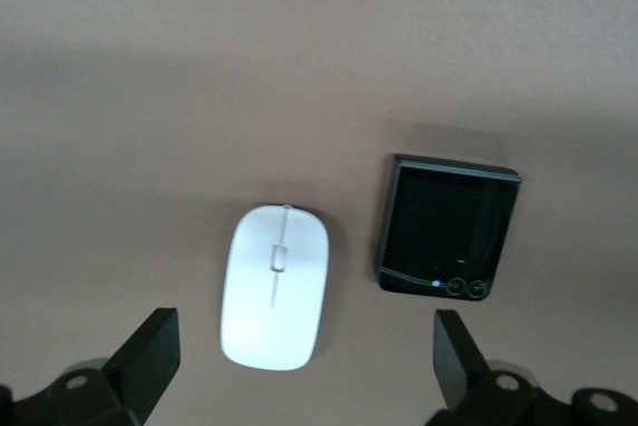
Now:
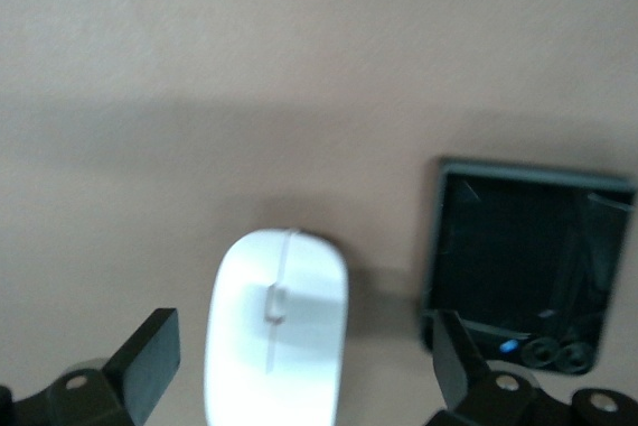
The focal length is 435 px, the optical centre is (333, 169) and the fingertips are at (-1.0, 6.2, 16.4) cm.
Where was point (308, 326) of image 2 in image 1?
[301, 274]
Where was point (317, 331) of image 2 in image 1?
[307, 278]
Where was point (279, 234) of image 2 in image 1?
[279, 209]
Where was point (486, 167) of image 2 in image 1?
[427, 163]
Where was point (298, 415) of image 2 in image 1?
[291, 337]
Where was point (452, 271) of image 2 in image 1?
[401, 235]
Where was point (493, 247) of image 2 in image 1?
[428, 218]
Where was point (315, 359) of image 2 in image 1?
[305, 297]
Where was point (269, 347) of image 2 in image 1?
[272, 289]
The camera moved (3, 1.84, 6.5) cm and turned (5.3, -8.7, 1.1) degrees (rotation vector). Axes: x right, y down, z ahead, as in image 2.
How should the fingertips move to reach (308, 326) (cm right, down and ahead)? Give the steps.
In image 1: (301, 274)
Lens distortion: small
Without the rotation = (301, 274) rotated by (-5.3, 8.7, -1.1) degrees = (370, 318)
Disparity in x = 370 - 308 = 62 px
Pixels from centre = 370 - 333 = 37 px
Depth = (focal length · move right - pixels from centre · move ahead) / disparity = (435 · 3 - 37 · 6.5) / 62 = (1305 - 240.5) / 62 = 1064.5 / 62 = 17.2 cm
Right of the camera = (x - centre x) · depth / focal length = (308 - 333) · 17.2 / 435 = -1.0 cm
Down from the camera = (y - centre y) · depth / focal length = (326 - 169) · 17.2 / 435 = 6.2 cm
From the fingertips = (right, down, depth) - fingertips = (-1.0, 6.2, 17.2) - (-1.0, 6.2, 16.4) = (0.0, 0.0, 0.8) cm
Between the fingers? maybe
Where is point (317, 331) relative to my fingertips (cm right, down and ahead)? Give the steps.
In image 1: (307, 278)
Lens distortion: small
Without the rotation = (307, 278) rotated by (-5.3, 8.7, -1.1) degrees = (376, 322)
Disparity in x = 376 - 317 = 59 px
Pixels from centre = 376 - 333 = 43 px
Depth = (focal length · move right - pixels from centre · move ahead) / disparity = (435 · 3 - 43 · 6.5) / 59 = (1305 - 279.5) / 59 = 1025.5 / 59 = 17.4 cm
Right of the camera = (x - centre x) · depth / focal length = (317 - 333) · 17.4 / 435 = -0.6 cm
Down from the camera = (y - centre y) · depth / focal length = (331 - 169) · 17.4 / 435 = 6.5 cm
From the fingertips = (right, down, depth) - fingertips = (-0.6, 6.5, 17.4) - (-1.0, 6.2, 16.4) = (0.4, 0.3, 1.0) cm
Between the fingers? maybe
